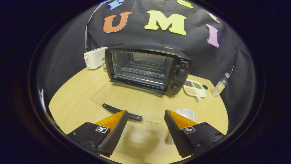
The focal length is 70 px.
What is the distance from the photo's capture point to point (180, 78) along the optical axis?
247 millimetres

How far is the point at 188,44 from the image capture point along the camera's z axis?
46.8 cm

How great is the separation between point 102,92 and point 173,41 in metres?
0.645

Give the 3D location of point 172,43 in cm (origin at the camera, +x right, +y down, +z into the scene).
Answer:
(21.1, -37.8, 49.7)

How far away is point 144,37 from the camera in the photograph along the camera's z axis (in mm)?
505

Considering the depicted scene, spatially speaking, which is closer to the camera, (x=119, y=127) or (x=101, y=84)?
(x=119, y=127)

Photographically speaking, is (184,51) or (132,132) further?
(184,51)

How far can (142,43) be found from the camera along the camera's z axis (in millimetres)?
537

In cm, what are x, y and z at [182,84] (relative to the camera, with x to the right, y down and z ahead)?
(13.8, 0.7, 26.4)

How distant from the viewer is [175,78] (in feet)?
0.832

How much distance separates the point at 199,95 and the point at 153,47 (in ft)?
1.172

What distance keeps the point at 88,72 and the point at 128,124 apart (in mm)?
549

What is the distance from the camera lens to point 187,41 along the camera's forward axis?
1.488 ft

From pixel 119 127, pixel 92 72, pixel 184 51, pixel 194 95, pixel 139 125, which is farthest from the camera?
pixel 184 51

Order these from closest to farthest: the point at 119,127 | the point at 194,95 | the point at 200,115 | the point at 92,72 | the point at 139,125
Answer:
the point at 119,127 → the point at 139,125 → the point at 200,115 → the point at 194,95 → the point at 92,72

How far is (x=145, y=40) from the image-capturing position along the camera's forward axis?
516 millimetres

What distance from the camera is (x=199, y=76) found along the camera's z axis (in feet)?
2.023

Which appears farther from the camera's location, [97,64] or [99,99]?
[97,64]

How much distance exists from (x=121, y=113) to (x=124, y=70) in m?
0.293

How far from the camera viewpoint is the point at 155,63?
1.561 ft

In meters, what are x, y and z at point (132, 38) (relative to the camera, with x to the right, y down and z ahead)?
(-0.135, -0.448, 0.515)

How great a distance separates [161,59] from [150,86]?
25.0 cm

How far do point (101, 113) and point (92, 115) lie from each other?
0.045m
